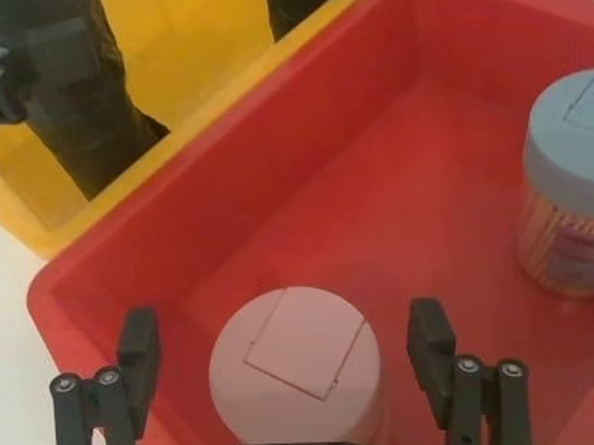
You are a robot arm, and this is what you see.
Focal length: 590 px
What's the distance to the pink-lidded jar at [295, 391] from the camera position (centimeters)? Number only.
16.1
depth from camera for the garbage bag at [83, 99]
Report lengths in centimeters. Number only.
22.6
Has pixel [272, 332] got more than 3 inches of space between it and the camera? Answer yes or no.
Yes
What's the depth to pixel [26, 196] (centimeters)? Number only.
34.6
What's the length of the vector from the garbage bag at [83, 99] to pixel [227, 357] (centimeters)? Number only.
12.1
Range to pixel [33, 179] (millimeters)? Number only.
351
